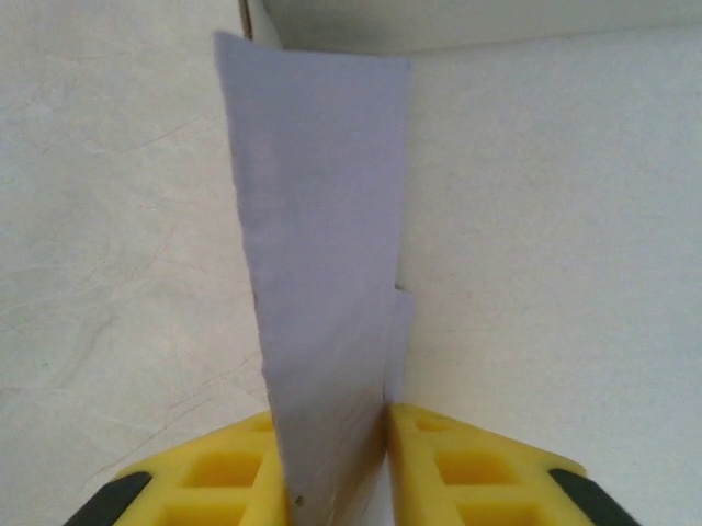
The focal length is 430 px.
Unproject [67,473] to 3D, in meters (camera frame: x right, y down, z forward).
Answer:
(-0.127, 0.096, 0.196)

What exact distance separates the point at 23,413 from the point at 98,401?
0.030 metres

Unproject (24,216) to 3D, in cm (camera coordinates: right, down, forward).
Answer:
(-16.8, -2.5, 22.4)

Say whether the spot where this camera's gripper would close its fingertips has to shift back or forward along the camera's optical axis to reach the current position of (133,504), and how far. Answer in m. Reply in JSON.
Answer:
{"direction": "back", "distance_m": 0.036}

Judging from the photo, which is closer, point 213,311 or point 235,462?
point 235,462

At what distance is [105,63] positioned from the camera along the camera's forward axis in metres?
0.271

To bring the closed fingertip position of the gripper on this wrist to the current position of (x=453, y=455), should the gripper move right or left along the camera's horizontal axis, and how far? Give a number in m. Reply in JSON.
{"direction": "right", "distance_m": 0.017}

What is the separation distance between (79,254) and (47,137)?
0.074 meters

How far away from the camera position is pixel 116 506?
0.056 metres

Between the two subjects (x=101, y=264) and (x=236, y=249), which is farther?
(x=236, y=249)

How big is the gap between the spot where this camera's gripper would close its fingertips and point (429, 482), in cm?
3.4

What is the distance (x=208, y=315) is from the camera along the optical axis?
0.243 m

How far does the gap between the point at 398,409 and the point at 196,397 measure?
17.2 cm

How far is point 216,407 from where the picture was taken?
229 mm

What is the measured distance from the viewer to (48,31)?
0.867 ft

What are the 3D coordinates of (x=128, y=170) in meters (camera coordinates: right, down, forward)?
(-0.128, -0.056, 0.254)

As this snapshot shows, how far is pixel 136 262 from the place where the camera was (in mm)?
238

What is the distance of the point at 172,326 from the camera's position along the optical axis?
0.234 metres

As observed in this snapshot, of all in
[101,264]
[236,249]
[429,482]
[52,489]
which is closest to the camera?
[429,482]

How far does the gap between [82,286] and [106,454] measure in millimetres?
85

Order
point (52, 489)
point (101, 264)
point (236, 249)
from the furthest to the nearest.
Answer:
point (236, 249) → point (101, 264) → point (52, 489)

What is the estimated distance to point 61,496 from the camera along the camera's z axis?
192 mm

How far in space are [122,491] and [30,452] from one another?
0.598 feet

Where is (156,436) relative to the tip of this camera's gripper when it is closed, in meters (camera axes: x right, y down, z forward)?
(-0.095, 0.051, 0.121)

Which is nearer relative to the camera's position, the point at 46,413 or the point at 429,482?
the point at 429,482

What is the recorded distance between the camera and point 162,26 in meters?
0.297

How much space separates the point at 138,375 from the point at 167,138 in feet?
0.477
